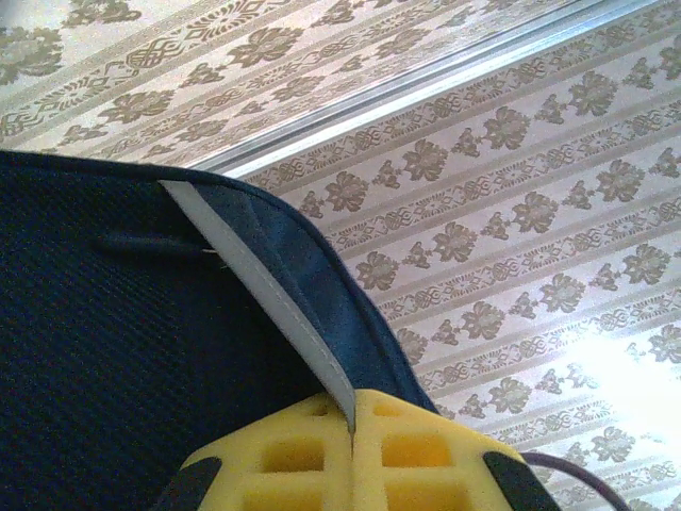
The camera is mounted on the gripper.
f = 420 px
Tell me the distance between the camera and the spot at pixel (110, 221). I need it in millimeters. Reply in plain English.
Somewhere near 116 mm.
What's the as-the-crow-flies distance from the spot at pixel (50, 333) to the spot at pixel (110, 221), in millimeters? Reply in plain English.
Close to 33 mm.
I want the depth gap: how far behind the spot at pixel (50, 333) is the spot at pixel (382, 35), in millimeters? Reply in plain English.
I'd say 353 mm.
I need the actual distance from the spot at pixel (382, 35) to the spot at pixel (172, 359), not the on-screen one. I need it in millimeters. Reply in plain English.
I get 446 mm.
